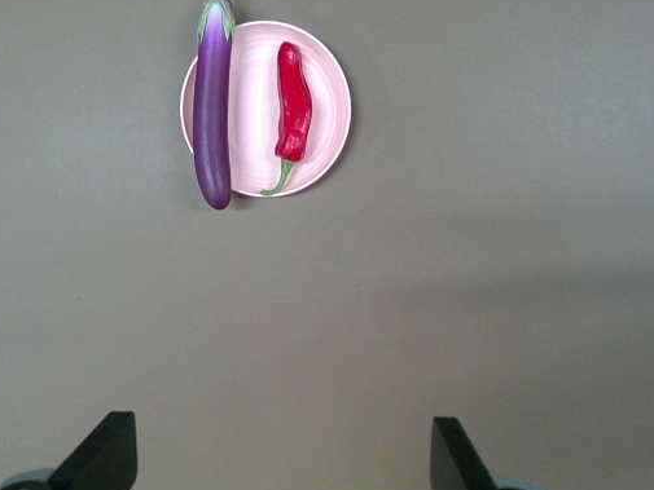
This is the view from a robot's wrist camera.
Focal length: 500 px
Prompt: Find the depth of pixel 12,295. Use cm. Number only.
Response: 63.8

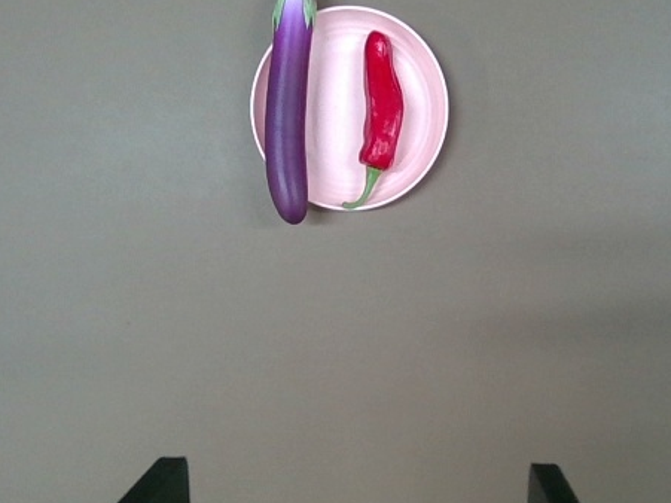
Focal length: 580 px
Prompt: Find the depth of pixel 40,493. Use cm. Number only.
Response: 70.7

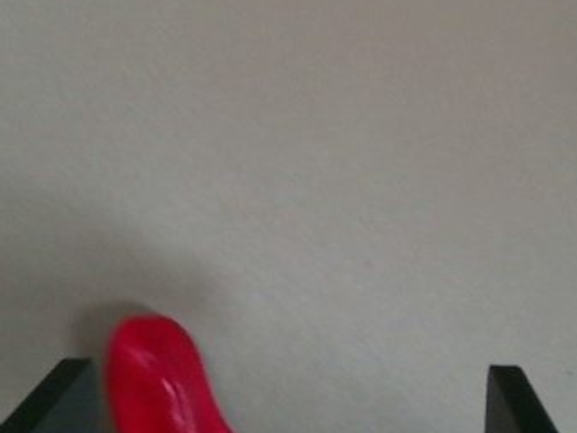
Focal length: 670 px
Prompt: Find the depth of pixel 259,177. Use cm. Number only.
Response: 23.0

